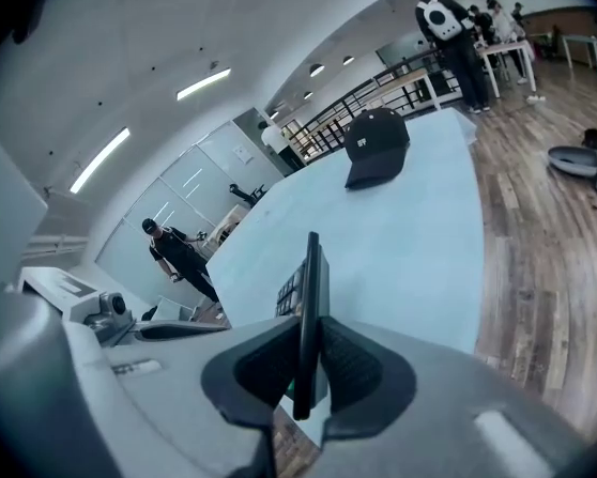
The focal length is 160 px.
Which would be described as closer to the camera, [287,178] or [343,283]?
[343,283]

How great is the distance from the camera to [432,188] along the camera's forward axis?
0.640 feet

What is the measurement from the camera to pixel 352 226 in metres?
0.275

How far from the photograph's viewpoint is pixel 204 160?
3.012 metres

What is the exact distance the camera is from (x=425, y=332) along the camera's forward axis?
0.108 m

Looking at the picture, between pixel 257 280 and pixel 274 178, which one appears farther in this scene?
pixel 274 178

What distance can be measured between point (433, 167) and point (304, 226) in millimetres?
309

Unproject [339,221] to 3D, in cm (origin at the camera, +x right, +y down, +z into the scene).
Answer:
(8.2, -3.4, 31.1)

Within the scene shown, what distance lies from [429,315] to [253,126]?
484.5 cm

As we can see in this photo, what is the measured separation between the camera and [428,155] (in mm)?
244

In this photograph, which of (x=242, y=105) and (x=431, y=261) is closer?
(x=431, y=261)

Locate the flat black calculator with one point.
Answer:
(311, 281)

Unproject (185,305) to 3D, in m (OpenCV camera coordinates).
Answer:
(-2.279, 1.326, 2.788)

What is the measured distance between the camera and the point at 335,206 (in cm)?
36.1

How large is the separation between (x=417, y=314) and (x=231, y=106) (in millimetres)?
4863

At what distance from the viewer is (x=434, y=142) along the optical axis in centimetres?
25.2

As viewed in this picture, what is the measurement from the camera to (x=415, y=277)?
14.6 cm

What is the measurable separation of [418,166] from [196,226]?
3.582m
